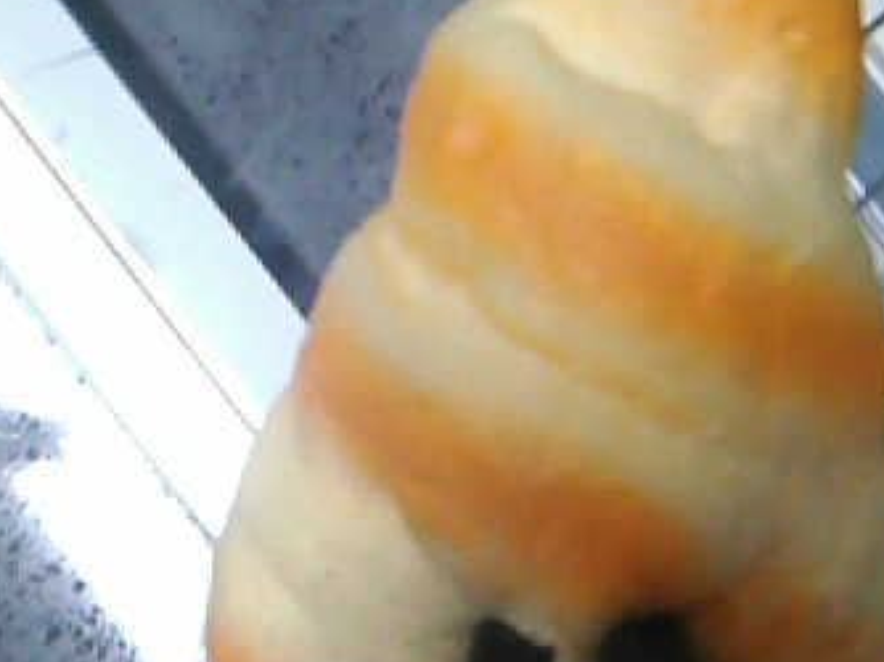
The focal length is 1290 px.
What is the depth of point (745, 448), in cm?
11.2
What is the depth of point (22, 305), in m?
0.281
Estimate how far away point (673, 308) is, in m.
0.107
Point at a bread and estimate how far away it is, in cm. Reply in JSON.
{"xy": [588, 398], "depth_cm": 10.6}
